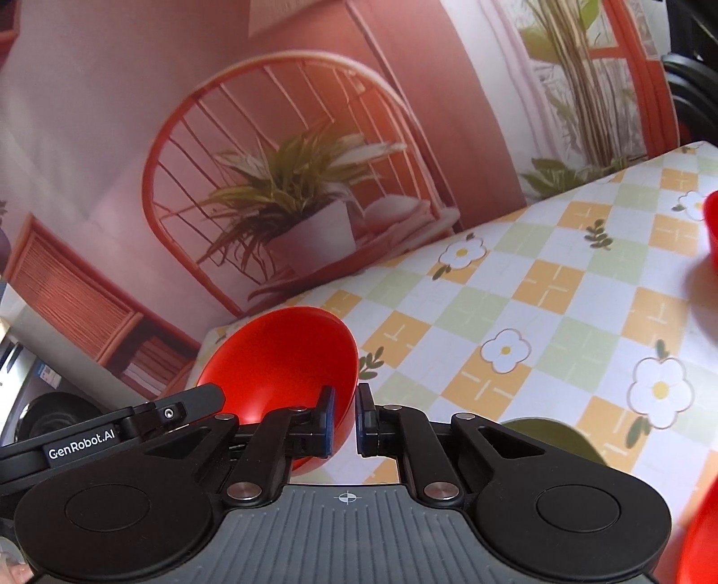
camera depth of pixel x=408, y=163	43.4cm
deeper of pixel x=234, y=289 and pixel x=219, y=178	Pixel x=234, y=289
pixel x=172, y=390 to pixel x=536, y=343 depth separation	43.4cm
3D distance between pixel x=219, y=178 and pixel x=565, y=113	51.9cm
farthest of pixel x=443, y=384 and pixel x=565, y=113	Pixel x=565, y=113
